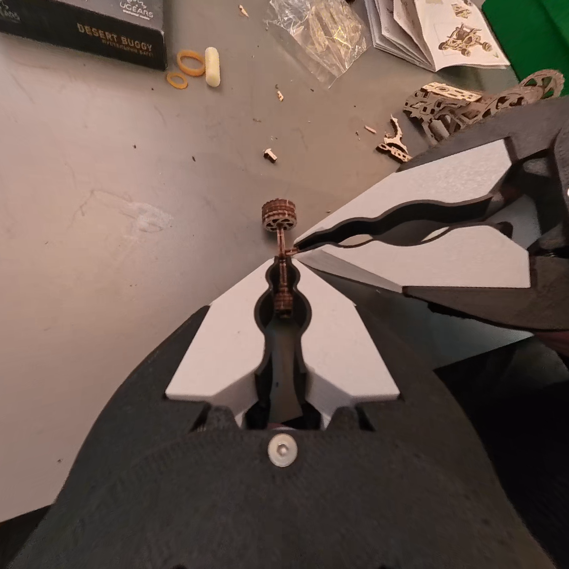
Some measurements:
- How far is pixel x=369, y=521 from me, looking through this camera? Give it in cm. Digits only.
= 4.0
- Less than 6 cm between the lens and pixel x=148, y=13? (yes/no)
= no
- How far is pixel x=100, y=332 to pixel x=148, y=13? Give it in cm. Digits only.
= 19.1
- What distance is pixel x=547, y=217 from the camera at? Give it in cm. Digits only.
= 9.3
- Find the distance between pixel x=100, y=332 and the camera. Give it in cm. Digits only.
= 11.7
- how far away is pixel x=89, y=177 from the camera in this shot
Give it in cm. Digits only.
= 13.3
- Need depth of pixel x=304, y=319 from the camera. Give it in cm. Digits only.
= 10.1
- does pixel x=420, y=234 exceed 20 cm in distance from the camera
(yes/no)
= no
